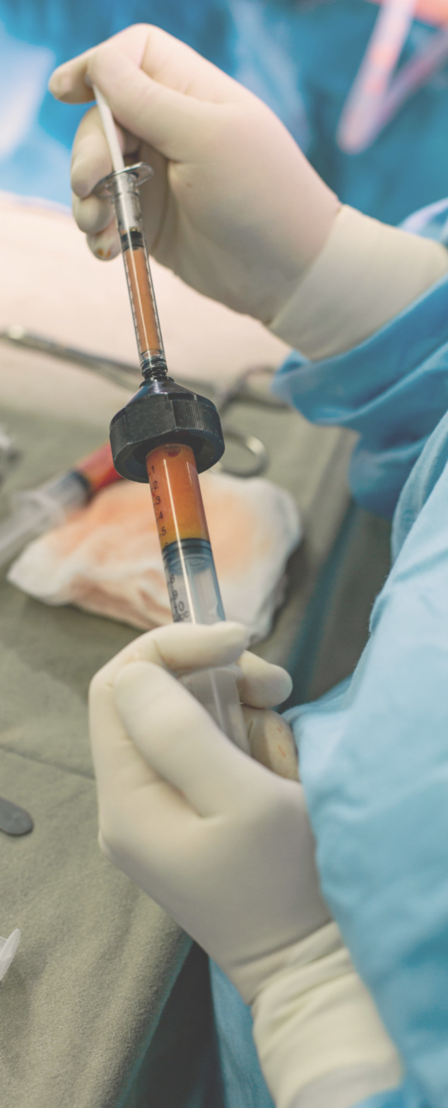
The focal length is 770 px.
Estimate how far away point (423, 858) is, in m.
0.22
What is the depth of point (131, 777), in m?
0.26
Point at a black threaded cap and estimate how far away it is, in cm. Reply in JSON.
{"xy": [164, 427], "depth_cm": 26.5}
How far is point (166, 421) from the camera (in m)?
0.27
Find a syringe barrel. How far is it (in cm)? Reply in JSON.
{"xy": [193, 575], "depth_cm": 27.4}
